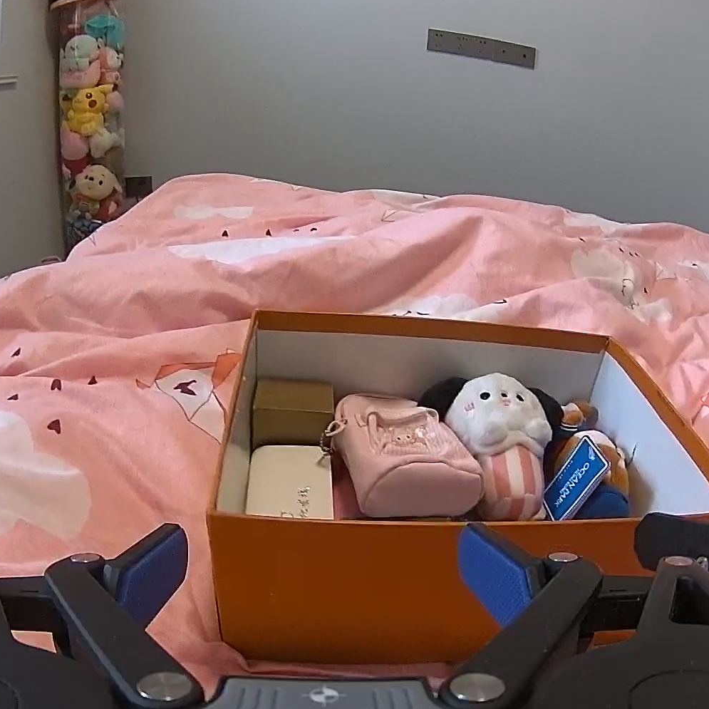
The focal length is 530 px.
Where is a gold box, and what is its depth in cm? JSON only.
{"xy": [291, 407], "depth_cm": 38.3}
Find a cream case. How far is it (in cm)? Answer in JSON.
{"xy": [288, 492], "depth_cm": 35.0}
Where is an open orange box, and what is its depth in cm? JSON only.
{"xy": [342, 574], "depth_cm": 22.6}
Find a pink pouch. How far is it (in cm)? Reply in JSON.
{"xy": [410, 457], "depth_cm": 32.3}
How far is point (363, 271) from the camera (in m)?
0.576
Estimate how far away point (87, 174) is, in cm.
179.3
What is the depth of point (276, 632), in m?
0.254
